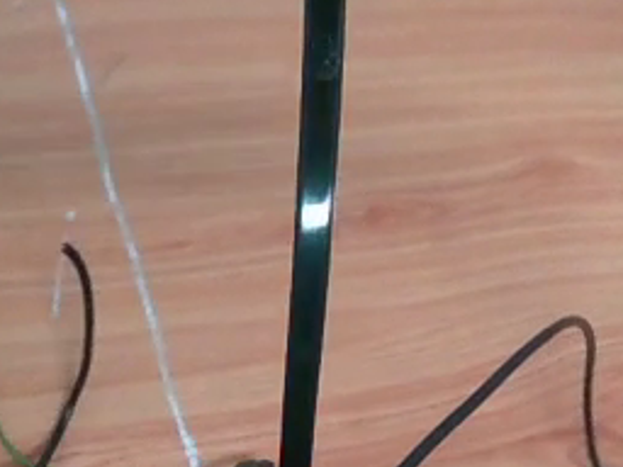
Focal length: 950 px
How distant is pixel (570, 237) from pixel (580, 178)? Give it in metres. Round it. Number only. 0.02
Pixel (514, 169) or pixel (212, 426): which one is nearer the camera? pixel (212, 426)
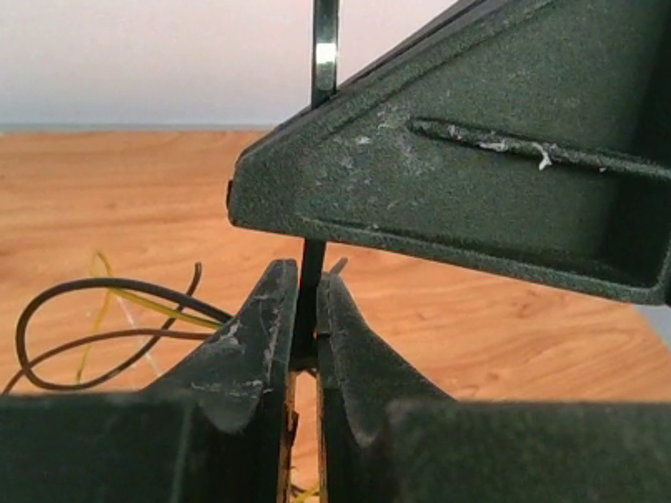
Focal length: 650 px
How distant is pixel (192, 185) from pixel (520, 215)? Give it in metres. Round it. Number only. 0.51
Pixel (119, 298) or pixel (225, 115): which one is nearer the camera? pixel (119, 298)
